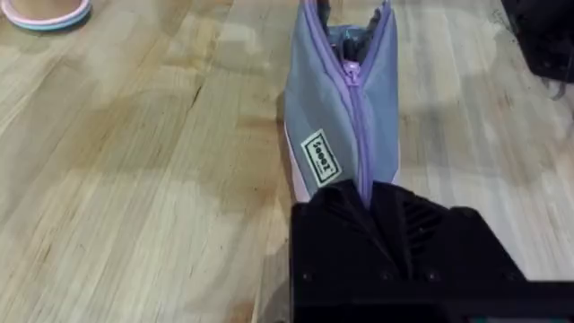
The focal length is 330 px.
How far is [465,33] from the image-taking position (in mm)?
432

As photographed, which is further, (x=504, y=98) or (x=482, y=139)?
(x=504, y=98)

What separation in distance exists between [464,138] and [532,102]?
0.121m

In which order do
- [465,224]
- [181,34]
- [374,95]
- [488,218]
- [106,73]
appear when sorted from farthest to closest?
[181,34] → [106,73] → [488,218] → [374,95] → [465,224]

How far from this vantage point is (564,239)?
0.283 metres

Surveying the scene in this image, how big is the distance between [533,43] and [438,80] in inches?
6.41

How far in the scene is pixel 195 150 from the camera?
0.283 m

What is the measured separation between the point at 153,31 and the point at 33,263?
0.831 feet

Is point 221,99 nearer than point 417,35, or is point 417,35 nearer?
point 221,99

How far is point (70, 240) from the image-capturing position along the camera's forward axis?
0.230m

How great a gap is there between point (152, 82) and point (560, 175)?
410mm

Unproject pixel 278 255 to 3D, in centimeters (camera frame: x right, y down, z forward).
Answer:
(-0.4, 6.7, 24.3)

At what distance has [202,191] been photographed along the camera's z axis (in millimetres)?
263

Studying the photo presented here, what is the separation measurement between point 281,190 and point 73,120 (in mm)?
190

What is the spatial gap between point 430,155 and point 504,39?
25.6 cm

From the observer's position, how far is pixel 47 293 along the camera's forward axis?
0.211 metres

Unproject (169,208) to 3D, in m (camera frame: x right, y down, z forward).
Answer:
(-0.088, 0.034, 0.252)

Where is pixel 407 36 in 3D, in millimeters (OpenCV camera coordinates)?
(156, -162, 413)

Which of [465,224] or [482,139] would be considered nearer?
[465,224]

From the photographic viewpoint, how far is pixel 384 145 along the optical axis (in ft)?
0.670

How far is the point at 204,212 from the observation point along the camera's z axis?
254mm

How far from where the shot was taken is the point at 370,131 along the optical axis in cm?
19.8

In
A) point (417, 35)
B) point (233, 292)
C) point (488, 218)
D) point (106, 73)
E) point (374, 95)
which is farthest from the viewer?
point (417, 35)
